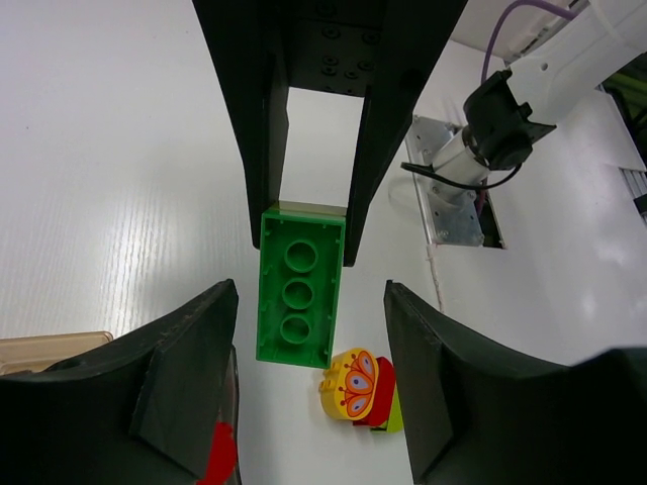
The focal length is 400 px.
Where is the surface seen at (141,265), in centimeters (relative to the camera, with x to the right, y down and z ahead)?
(-16.6, 2.0, 35.1)

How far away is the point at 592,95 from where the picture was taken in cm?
84.9

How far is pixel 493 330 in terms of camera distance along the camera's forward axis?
0.477 metres

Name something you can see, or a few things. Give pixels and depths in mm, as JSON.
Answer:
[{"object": "held brick", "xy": [298, 311], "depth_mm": 165}]

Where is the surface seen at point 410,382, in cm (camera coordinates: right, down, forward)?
(2.3, 3.9, 11.0)

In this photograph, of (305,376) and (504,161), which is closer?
(305,376)

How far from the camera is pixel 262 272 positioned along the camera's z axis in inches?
6.17

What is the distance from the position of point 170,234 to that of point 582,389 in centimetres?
37.5

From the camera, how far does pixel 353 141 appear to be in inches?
20.22

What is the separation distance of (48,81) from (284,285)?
0.383 m

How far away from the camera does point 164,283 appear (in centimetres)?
35.3

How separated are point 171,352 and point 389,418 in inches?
12.28

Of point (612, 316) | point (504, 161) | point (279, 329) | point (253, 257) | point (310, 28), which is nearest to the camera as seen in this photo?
point (310, 28)

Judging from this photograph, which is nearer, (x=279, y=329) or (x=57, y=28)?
(x=279, y=329)

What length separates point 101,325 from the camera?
1.052 ft

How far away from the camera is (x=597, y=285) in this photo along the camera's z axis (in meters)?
0.595

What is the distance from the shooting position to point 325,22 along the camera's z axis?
14.1 centimetres

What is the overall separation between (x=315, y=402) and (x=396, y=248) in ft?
0.661
